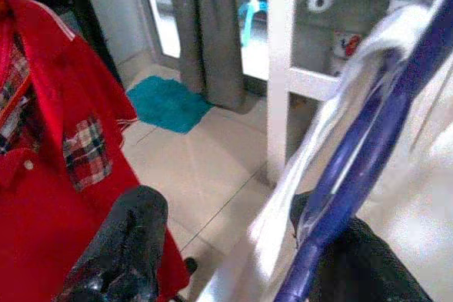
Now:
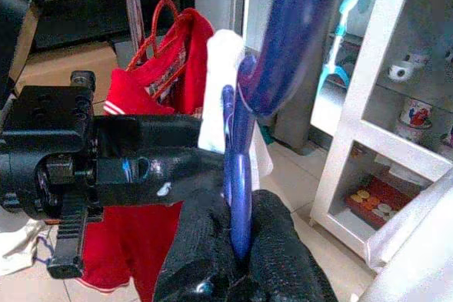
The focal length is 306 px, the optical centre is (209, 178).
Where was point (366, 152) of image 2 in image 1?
[306, 100]
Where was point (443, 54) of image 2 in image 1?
out of view
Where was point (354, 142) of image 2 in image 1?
[291, 94]
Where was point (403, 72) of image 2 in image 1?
[322, 0]
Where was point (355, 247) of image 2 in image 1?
hidden
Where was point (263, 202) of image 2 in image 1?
on the gripper
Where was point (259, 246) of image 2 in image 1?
on the gripper
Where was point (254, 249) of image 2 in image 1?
on the gripper
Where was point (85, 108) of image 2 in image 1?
moved
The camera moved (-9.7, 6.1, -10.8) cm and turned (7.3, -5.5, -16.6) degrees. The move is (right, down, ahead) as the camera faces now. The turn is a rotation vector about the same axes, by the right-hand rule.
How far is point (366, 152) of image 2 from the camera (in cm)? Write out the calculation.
Same point in image 1: (306, 100)
Lens distortion: small
Corrected for the turn = (306, 100) rotated by (-7.3, 5.5, 16.6) degrees = (350, 173)
Parallax in y = 173 − 152 = 21 px
Pixels from centre = 173 − 178 = -5 px
Depth = (focal length × move down − pixels from centre × move ahead) ÷ parallax = (306 × 6.1 − (-5) × (-10.8)) ÷ 21 = (1866.6 − 54) ÷ 21 = 1812.6 ÷ 21 = 86.3 cm
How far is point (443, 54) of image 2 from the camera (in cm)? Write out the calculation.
Same point in image 1: out of view, so can't triangulate
Estimated depth ≈ 81.0 cm
